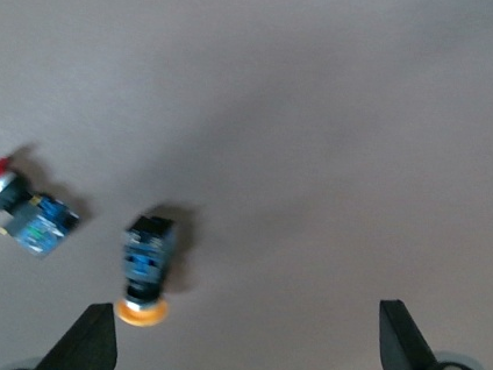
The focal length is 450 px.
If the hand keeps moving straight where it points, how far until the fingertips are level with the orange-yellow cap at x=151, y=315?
18.2 centimeters

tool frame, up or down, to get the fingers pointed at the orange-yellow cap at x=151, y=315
down

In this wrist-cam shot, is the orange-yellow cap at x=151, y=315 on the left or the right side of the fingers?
left

